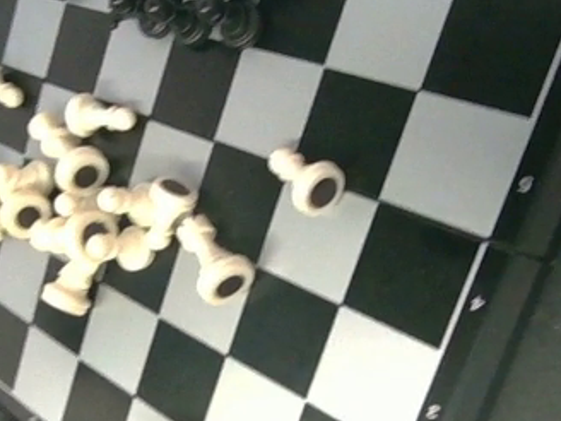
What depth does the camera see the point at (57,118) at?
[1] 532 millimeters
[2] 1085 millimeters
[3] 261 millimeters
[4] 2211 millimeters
[3] 261 millimeters
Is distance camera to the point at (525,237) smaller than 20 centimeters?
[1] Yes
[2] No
[1] Yes
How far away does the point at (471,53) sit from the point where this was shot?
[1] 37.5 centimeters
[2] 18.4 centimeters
[2] 18.4 centimeters
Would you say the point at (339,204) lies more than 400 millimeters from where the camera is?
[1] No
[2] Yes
[1] No
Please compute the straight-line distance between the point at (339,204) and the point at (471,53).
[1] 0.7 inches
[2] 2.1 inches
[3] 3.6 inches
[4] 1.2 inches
[2] 2.1 inches
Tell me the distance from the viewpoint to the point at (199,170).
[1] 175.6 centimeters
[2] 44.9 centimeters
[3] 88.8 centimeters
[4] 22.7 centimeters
[4] 22.7 centimeters
